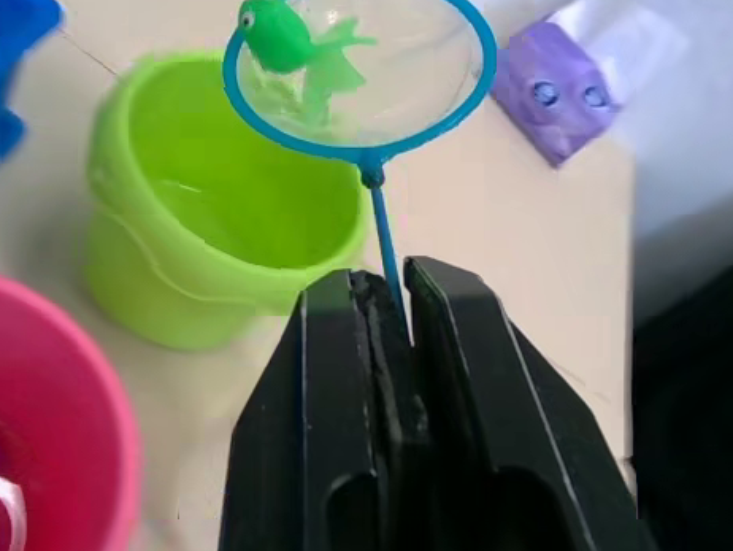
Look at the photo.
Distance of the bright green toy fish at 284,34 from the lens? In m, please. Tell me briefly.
The range from the camera to the bright green toy fish at 284,34 is 0.168 m.
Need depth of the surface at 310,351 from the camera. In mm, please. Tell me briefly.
The surface at 310,351 lies at roughly 68 mm from the camera.
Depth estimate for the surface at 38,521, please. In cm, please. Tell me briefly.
The depth of the surface at 38,521 is 20.0 cm.
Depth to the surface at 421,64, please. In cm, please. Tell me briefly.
The camera sees the surface at 421,64 at a depth of 17.3 cm.
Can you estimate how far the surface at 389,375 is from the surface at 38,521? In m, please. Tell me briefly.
distance from the surface at 38,521 to the surface at 389,375 is roughly 0.186 m
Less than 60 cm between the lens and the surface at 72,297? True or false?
true
